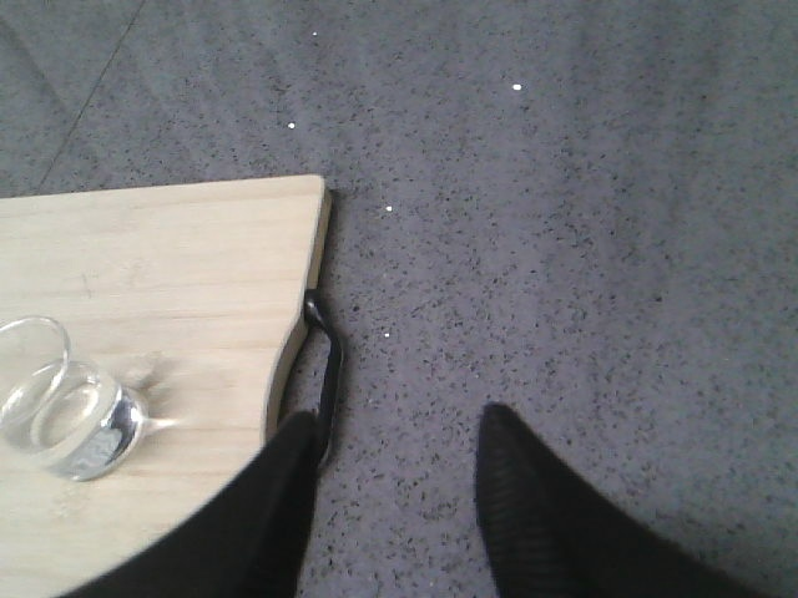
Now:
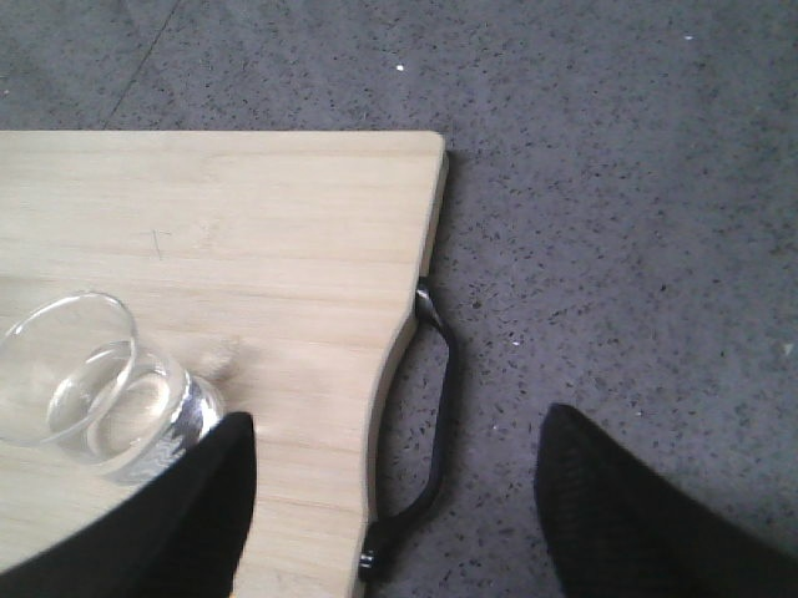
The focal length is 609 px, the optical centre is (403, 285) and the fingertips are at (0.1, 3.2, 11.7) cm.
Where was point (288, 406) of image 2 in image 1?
[200, 401]
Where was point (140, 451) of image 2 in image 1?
[78, 444]
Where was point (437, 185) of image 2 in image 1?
[319, 216]
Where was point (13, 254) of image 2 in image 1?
out of view
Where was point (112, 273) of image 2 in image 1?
[49, 312]
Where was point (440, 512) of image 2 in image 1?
[328, 469]
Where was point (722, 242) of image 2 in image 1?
[538, 242]
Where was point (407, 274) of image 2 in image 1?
[295, 288]
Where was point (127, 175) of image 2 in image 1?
[59, 231]
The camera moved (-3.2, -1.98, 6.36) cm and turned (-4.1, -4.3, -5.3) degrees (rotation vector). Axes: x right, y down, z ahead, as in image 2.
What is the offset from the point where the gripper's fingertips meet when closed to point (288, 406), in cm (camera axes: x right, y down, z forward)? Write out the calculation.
Same point in image 1: (200, 401)
Lens distortion: small
Corrected for the turn = (200, 401) rotated by (4.1, 4.3, 5.3) degrees = (244, 338)
Shift in y = 338 − 406 = -68 px
Pixels from centre = 338 − 285 = 53 px
Depth = (focal length × move down − pixels from centre × move ahead) / shift = (609 × (-1.98) − 53 × 6.36) / (-68) = (-1205.82 − 337.08) / (-68) = -1542.9 / (-68) = 22.7 cm
Right of the camera = (x − centre x) × depth / focal length = (288 − 403) × 22.7 / 609 = -4.3 cm
Down from the camera = (y − centre y) × depth / focal length = (406 − 285) × 22.7 / 609 = 4.5 cm
Offset = (right, down, depth) − fingertips = (-4.3, 4.5, 22.7) − (0.1, 3.2, 11.7) = (-4.4, 1.3, 11.0) cm
Would closing now pinch that exact spot? no
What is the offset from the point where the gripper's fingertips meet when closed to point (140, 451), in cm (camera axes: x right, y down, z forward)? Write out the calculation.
Same point in image 1: (78, 444)
Lens distortion: small
Corrected for the turn = (78, 444) rotated by (4.1, 4.3, 5.3) degrees = (128, 366)
Shift in y = 366 − 451 = -85 px
Pixels from centre = 366 − 285 = 81 px
Depth = (focal length × move down − pixels from centre × move ahead) / shift = (609 × (-1.98) − 81 × 6.36) / (-85) = (-1205.82 − 515.16) / (-85) = -1720.98 / (-85) = 20.2 cm
Right of the camera = (x − centre x) × depth / focal length = (140 − 403) × 20.2 / 609 = -8.7 cm
Down from the camera = (y − centre y) × depth / focal length = (451 − 285) × 20.2 / 609 = 5.5 cm
Offset = (right, down, depth) − fingertips = (-8.7, 5.5, 20.2) − (0.1, 3.2, 11.7) = (-8.8, 2.3, 8.5) cm
Would closing now pinch that exact spot? no
